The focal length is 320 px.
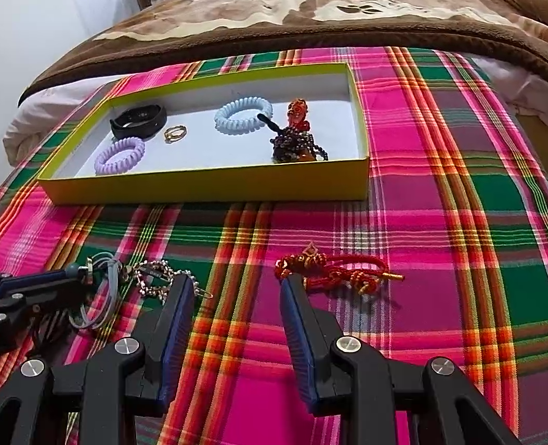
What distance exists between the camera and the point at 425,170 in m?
0.21

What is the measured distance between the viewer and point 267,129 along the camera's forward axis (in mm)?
269

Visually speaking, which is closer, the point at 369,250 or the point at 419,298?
the point at 419,298

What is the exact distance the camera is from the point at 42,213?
0.818 feet

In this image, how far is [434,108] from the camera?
0.26m

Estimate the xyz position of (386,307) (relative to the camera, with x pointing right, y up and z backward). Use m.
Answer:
(0.058, -0.044, -0.154)

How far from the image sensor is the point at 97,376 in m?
0.06

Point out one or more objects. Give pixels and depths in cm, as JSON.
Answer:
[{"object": "white wall", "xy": [2, 27], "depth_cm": 91.2}]

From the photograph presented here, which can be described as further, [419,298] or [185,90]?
[185,90]

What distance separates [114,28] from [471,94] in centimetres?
105.2

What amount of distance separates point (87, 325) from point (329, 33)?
537 mm

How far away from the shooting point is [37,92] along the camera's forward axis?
618 mm

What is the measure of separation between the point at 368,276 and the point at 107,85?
508 mm

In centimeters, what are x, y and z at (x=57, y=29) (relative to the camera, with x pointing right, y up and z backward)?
(-120.2, 110.1, -126.7)

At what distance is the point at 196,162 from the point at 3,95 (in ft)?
5.08

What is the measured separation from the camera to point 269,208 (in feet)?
0.69

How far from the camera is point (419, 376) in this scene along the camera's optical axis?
0.241ft

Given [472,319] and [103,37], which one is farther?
[103,37]
